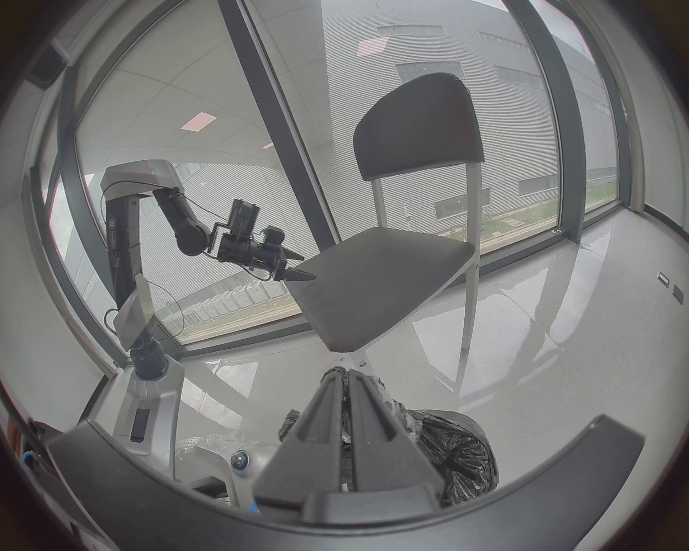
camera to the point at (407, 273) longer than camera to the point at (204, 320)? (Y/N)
N
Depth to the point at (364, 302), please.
About 307 millimetres
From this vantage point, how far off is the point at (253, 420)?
About 587 millimetres
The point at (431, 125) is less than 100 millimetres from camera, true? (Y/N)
N
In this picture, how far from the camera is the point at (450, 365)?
About 555 millimetres
